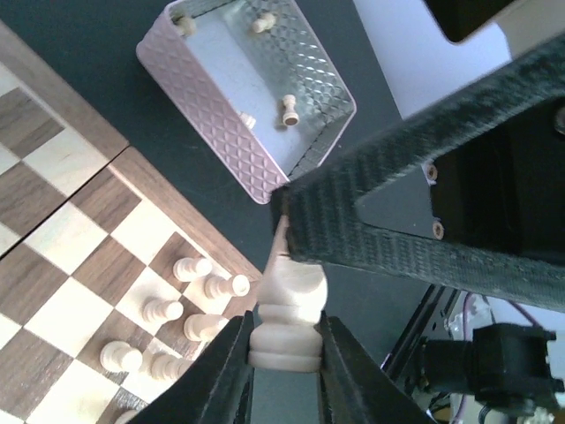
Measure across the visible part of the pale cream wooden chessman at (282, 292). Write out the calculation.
Real size ≈ 1.7 cm
Endpoints: (258, 290), (326, 298)
Apparent size = √((326 − 258)² + (298 − 290)²) = 68 px
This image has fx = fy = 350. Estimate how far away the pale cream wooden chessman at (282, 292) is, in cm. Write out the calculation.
Distance from the camera = focal length × real size ÷ apparent size = 350 × 1.7 ÷ 68 = 8.8 cm
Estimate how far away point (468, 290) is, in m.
0.07
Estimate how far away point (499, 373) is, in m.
0.35
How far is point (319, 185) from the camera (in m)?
0.07
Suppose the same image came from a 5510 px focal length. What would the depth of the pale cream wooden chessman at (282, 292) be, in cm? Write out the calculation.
Distance from the camera = focal length × real size ÷ apparent size = 5510 × 1.7 ÷ 68 = 137.8 cm
